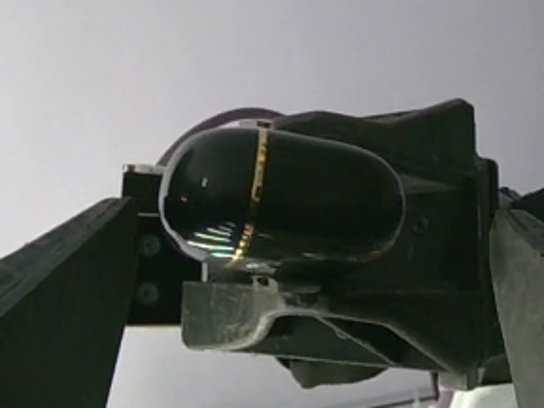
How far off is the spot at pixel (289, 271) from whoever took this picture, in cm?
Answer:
That's 14.4 centimetres.
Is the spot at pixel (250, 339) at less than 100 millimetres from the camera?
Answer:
no
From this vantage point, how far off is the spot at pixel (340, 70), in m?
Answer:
It's 0.666 metres away.
